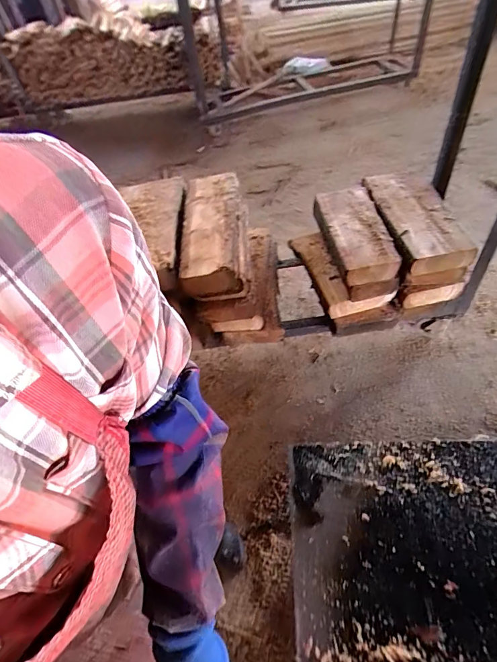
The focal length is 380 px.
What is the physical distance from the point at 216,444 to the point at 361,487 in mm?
252

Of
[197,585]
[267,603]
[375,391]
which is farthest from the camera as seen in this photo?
[375,391]

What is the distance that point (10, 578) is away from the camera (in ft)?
0.664

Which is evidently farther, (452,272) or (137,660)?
(452,272)

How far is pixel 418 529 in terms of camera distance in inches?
19.26

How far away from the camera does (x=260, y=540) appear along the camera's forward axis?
3.952ft

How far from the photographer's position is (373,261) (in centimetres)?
127.9

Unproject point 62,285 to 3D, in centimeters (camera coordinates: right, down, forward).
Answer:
(-9.7, -2.4, 19.9)

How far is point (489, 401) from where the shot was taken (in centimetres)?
142.8

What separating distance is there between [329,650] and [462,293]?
1.311m

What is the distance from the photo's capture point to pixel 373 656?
415 millimetres

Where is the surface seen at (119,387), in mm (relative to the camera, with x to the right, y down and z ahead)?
(-82, 36, 245)

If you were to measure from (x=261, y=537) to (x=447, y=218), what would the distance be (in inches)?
49.93

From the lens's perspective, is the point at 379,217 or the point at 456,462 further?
the point at 379,217

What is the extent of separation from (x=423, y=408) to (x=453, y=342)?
14.11 inches

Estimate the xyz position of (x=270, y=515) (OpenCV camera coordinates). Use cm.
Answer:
(7.1, 60.6, 124.9)

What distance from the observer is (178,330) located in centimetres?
32.5

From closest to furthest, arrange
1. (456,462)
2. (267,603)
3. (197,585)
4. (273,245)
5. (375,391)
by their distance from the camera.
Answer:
(197,585) < (456,462) < (267,603) < (375,391) < (273,245)

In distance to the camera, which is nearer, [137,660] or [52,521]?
[52,521]

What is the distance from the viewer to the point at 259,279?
150.4 cm

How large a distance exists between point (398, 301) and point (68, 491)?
135.2 cm

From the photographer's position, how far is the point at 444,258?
1.268 meters

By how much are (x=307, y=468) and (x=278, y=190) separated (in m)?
2.415
